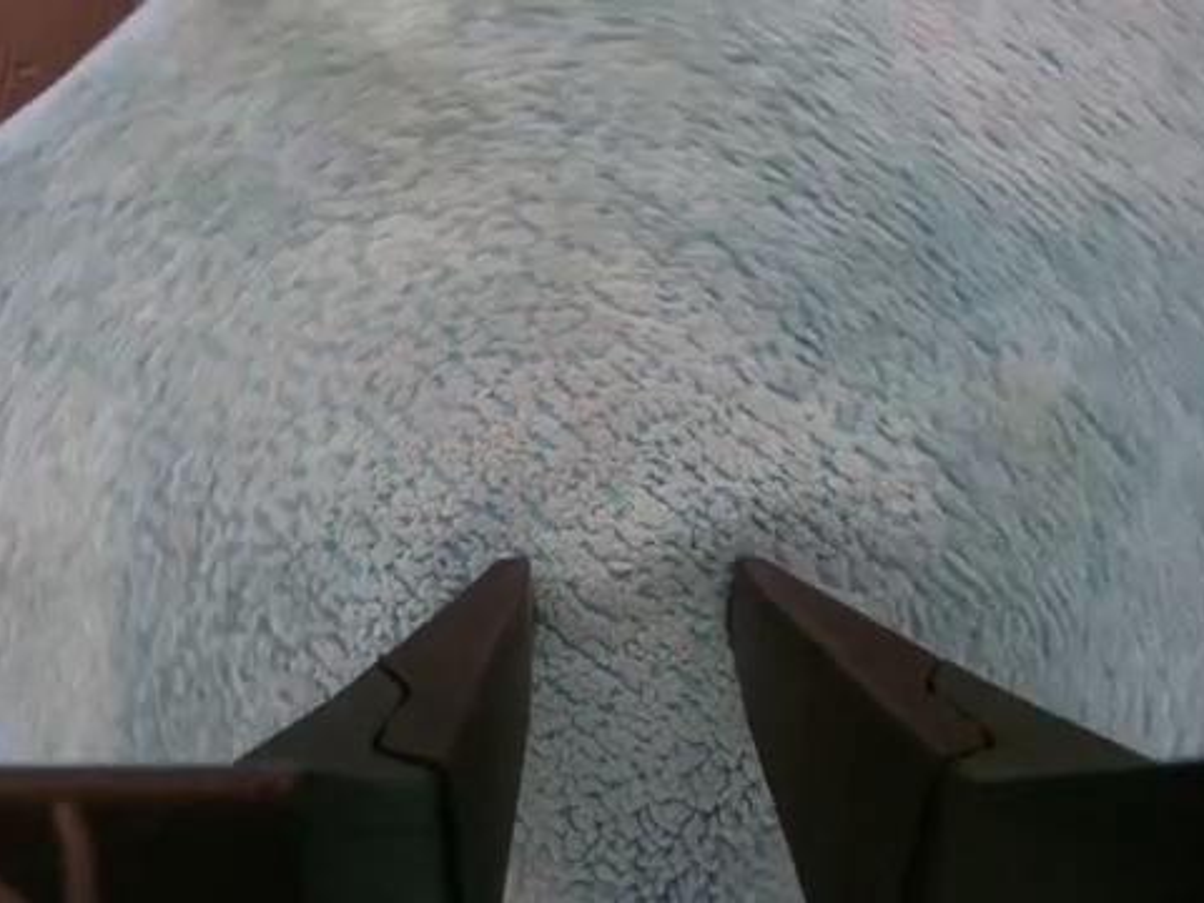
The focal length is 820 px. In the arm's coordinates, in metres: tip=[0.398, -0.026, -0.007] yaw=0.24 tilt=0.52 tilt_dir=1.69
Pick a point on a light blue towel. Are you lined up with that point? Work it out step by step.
Light blue towel: pixel (630, 289)
Spot straight below the gripper: (636, 601)
Gap right in the picture ~ 0.000 m
Gap up in the picture ~ 0.044 m
Picture right, in the arm's axes = (cos(yaw), sin(yaw)) = (cos(0.24), sin(0.24)) = (0.971, 0.238)
Picture up, in the arm's axes = (-sin(yaw), cos(yaw)) = (-0.238, 0.971)
Move = gap right * picture right + gap up * picture up = 0.000 * (0.971, 0.238) + 0.044 * (-0.238, 0.971) = (-0.010, 0.043) m
Target = tip + move = (0.398, -0.026) + (-0.010, 0.043) = (0.388, 0.017) m
Length of the move = sqrt((-0.010)**2 + 0.043**2) = 0.044 m
Lined up (within 0.02 m)? 0.044 >= 0.02, so no
